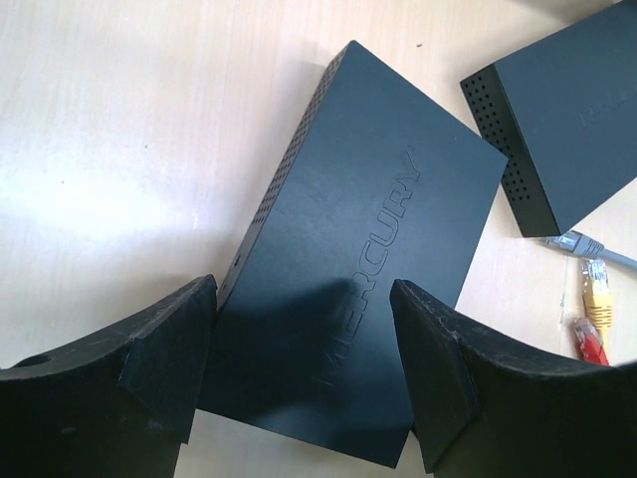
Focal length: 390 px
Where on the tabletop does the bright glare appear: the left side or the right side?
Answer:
The left side
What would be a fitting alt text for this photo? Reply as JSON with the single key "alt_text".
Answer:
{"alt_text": "Two black gripper fingers around a dark box embossed with MERCURY, with a second dark box and cable plugs to the right on a pale wooden surface"}
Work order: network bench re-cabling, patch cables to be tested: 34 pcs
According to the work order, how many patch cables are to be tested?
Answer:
34 pcs
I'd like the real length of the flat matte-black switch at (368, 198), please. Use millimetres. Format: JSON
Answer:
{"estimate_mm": 156}
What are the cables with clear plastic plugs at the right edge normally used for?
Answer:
They are normally used to connect devices to a wired network.
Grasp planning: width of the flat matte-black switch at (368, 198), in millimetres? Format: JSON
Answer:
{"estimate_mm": 101}
